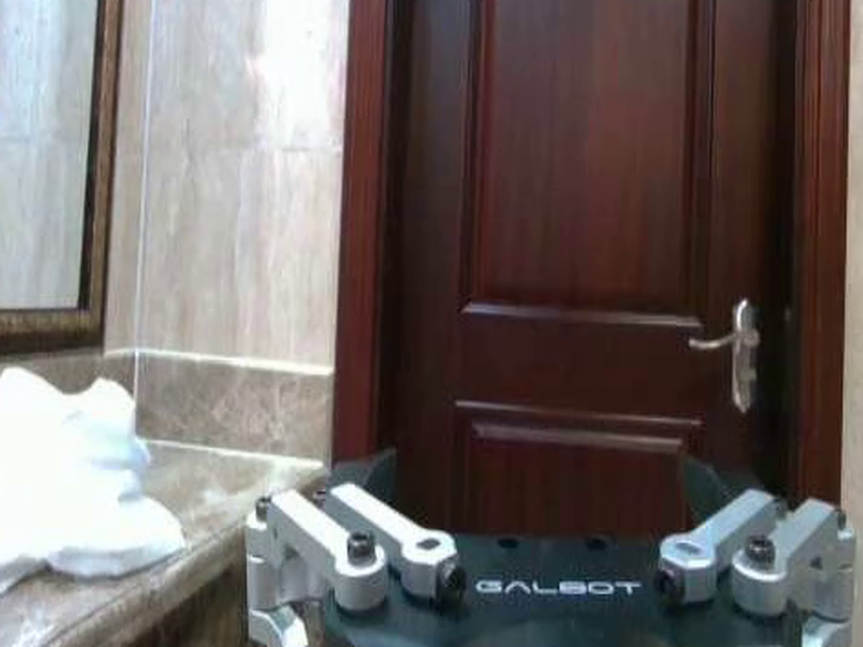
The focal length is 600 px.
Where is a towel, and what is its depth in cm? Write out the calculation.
Pixel: (26, 474)
Edge pixels: (4, 370), (48, 569)
Size in pixels = sqrt((48 - 4)**2 + (569 - 370)**2) = 204 px
Real size ~ 21.4 cm
Distance = focal length * real size / size in pixels = 600 * 21.4 / 204 = 62.9 cm
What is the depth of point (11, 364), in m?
0.824
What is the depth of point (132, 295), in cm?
105.8
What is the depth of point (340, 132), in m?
1.046
